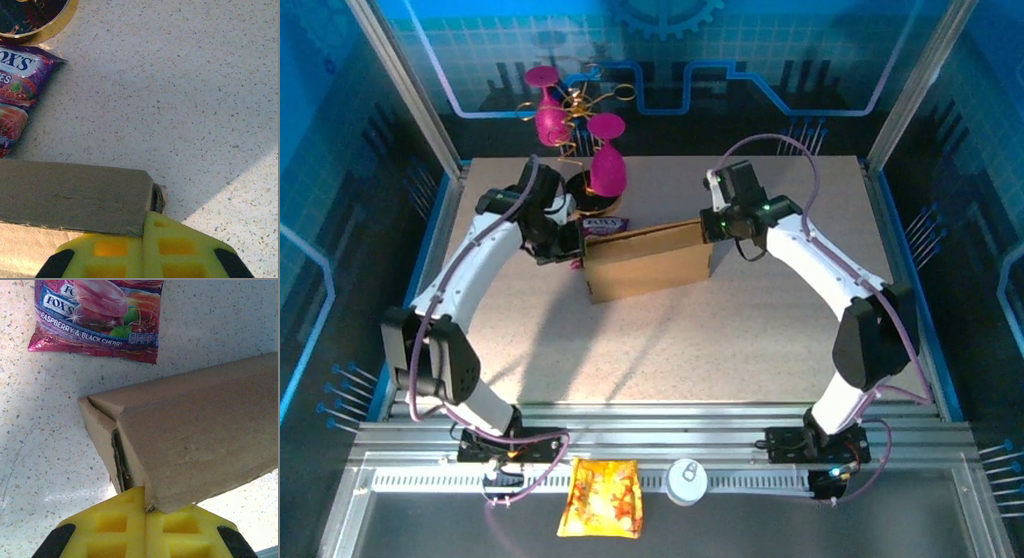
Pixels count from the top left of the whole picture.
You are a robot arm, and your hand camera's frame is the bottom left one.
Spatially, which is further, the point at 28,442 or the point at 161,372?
the point at 161,372

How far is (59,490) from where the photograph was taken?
0.258 metres

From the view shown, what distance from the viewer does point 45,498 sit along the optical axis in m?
0.254

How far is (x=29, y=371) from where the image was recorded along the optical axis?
0.224 m

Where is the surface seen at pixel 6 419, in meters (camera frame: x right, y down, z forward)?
(-0.133, 0.001, 0.226)

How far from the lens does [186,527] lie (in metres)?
0.071

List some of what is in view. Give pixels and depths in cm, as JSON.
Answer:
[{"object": "box", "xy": [212, 437], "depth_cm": 9.5}, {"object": "packet", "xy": [97, 314], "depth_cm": 19.9}]

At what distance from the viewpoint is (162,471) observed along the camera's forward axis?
80 mm

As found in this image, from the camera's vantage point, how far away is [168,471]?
0.264 ft

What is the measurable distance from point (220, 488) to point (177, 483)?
0.048ft

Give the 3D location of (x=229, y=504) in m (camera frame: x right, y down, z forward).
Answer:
(0.143, 0.134, 0.350)

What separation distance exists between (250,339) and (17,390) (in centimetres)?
29.5

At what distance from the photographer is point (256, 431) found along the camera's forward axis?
0.326 ft

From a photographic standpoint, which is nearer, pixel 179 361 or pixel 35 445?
pixel 35 445

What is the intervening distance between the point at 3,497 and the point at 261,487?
14.52 inches

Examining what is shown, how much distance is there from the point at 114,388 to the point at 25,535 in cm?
19.4

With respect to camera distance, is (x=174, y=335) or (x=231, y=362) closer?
(x=174, y=335)

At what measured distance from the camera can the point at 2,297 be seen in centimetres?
20.5
